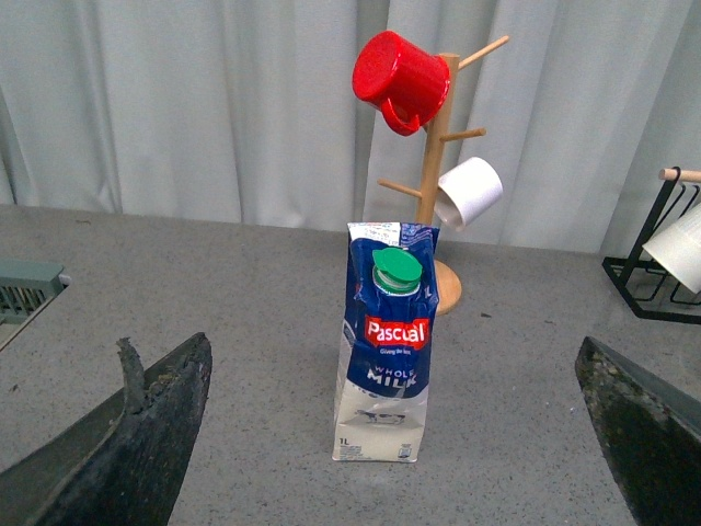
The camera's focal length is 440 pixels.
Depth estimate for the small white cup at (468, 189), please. 0.510 m.
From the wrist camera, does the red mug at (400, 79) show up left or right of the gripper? Right.
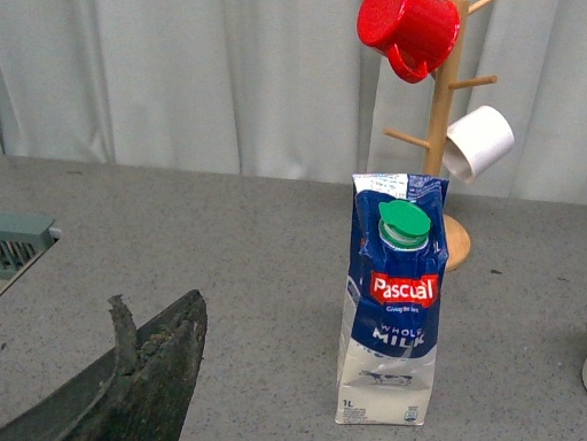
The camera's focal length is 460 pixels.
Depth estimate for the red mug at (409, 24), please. 0.394 m.
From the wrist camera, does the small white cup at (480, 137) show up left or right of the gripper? Right.
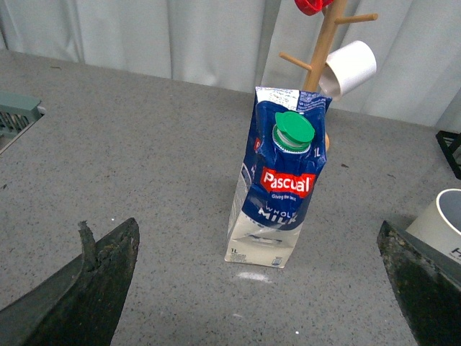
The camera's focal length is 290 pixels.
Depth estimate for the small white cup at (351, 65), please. 0.423 m.
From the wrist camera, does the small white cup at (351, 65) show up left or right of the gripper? Right.
